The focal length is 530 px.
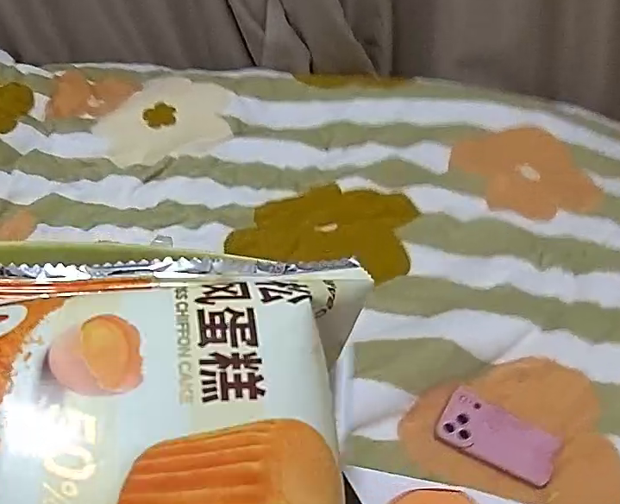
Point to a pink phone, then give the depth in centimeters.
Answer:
[495,437], 50.9 centimeters

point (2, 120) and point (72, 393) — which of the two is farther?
point (2, 120)

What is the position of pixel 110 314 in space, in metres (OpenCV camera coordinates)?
(-0.033, 0.010, 0.082)

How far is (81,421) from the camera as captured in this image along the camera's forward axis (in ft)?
0.230

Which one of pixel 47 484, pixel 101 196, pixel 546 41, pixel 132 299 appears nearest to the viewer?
pixel 47 484

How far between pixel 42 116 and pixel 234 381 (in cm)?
105.8

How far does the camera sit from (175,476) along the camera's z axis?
0.224 ft

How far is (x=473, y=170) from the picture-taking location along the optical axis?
82.0cm

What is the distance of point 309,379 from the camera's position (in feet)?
0.278

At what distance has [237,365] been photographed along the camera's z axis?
8.2 centimetres

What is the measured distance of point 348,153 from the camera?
0.861m

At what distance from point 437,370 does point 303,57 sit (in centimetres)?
80.6

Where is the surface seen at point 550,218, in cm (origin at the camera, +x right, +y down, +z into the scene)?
(37.1, -6.2, 74.9)

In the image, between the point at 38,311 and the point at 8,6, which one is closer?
the point at 38,311

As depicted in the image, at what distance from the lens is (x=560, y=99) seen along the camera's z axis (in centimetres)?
108.6

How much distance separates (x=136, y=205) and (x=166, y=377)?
74.8cm

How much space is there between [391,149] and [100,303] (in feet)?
2.662

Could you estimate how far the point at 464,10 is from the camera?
3.323ft
